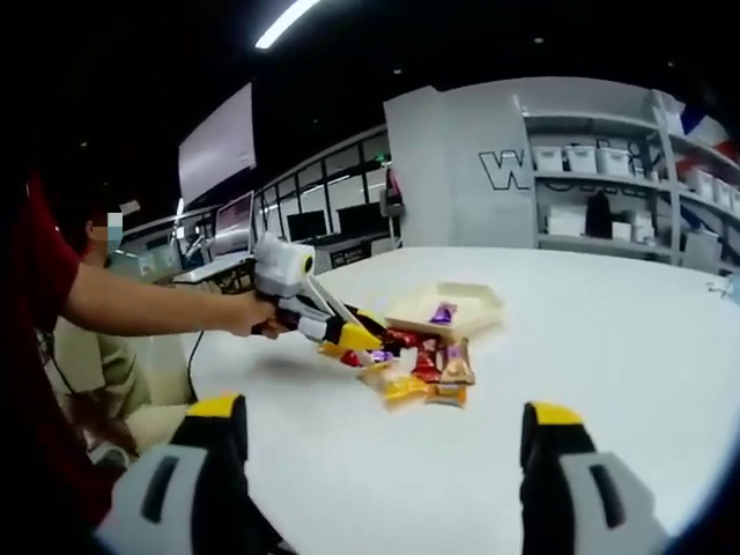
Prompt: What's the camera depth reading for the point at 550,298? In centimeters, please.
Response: 41.6

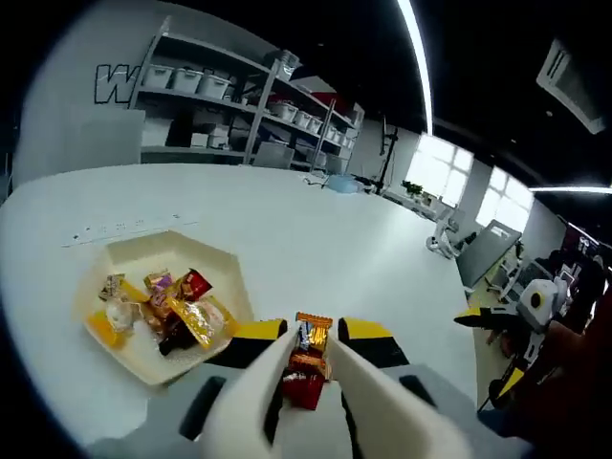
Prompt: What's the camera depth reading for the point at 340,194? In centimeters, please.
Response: 109.9

